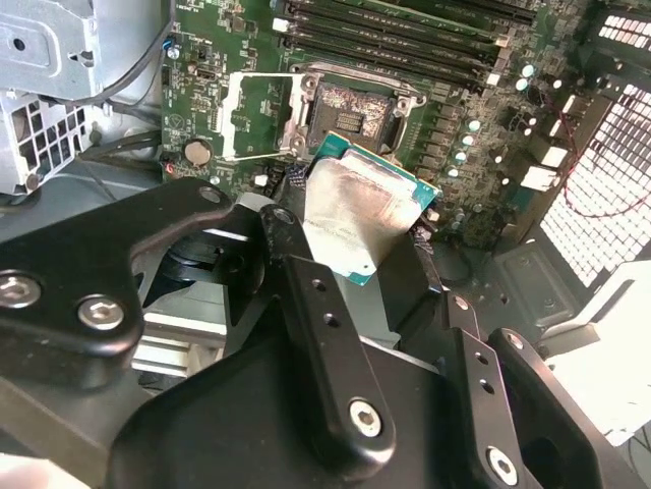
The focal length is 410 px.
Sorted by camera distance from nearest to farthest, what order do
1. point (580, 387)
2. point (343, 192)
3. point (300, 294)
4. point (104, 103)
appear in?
point (300, 294)
point (343, 192)
point (580, 387)
point (104, 103)

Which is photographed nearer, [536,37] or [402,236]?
[402,236]

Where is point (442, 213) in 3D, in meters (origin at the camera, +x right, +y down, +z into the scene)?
(0.105, -0.026, 0.356)

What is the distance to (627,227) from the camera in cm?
23.7

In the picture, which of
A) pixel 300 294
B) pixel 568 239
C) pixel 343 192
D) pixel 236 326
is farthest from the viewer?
pixel 568 239

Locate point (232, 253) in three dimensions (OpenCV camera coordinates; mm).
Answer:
(-24, 3, 107)

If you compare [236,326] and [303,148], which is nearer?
[236,326]

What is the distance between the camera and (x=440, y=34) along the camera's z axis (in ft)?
0.893

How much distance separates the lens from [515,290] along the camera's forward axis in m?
0.295

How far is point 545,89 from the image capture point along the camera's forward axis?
29.1 cm

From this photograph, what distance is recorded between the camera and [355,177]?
137 mm

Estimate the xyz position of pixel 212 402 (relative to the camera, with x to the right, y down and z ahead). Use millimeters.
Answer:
(-17, 24, 60)

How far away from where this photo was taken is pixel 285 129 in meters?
0.302

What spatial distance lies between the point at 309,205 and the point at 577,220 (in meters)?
0.227

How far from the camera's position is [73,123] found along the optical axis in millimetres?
305

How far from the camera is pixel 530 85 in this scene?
29.0 centimetres

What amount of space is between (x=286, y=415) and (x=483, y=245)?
13.71 inches

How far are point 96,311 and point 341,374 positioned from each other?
3.9 centimetres

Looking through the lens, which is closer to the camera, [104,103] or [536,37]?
[536,37]

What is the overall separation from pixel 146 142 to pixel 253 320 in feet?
0.949

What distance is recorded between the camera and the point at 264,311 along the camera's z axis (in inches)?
3.65

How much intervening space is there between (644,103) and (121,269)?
299 mm

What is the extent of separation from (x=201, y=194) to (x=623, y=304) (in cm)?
25.0
